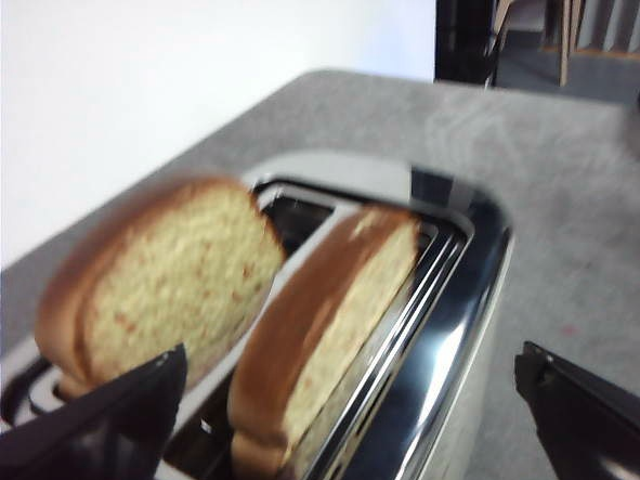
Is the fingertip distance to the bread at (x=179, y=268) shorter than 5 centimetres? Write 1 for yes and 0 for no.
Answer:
0
